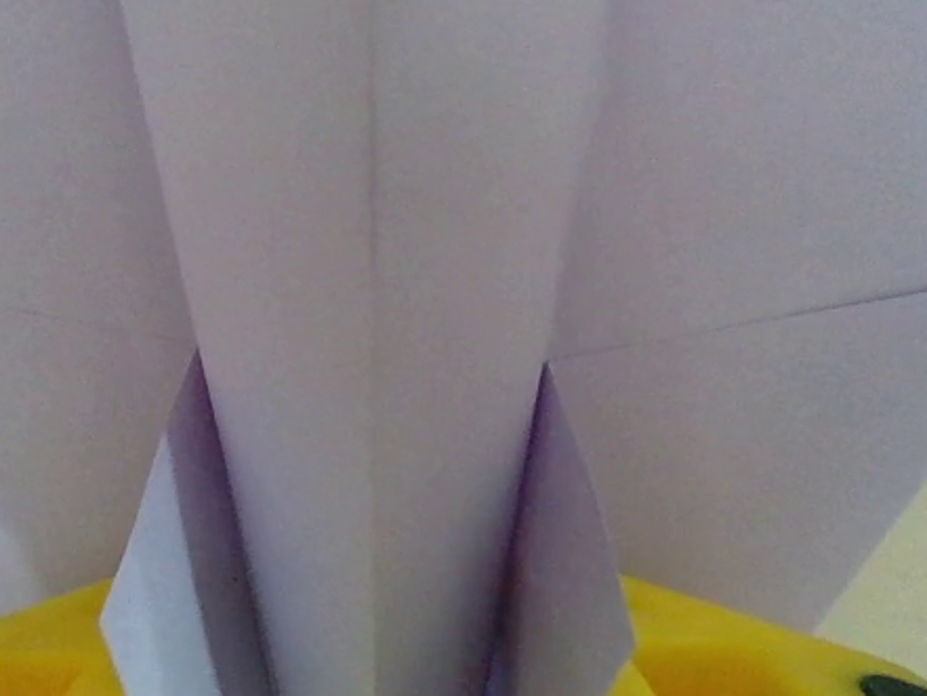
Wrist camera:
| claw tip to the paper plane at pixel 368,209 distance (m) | 0.05 |
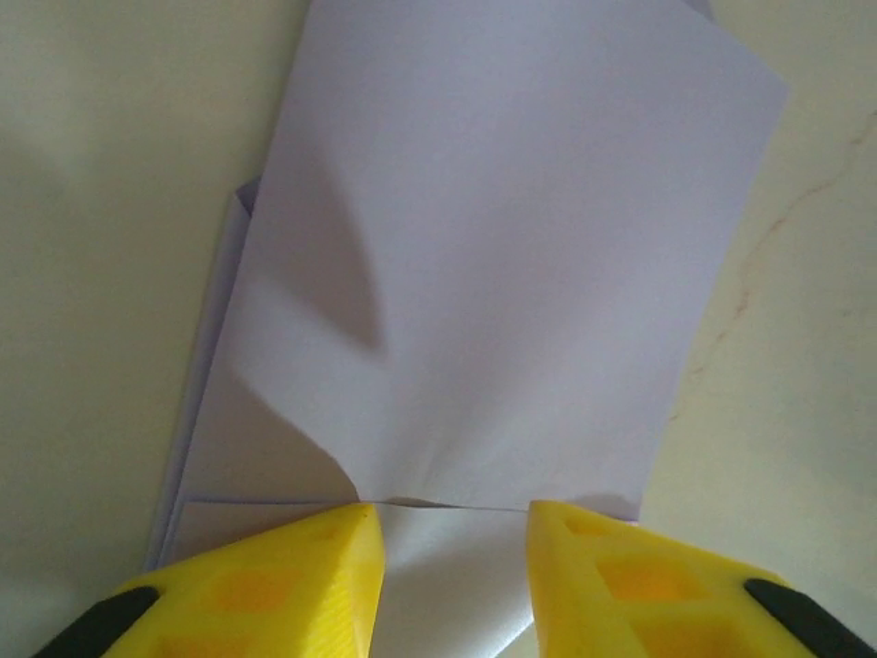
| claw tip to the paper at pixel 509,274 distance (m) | 0.05 |
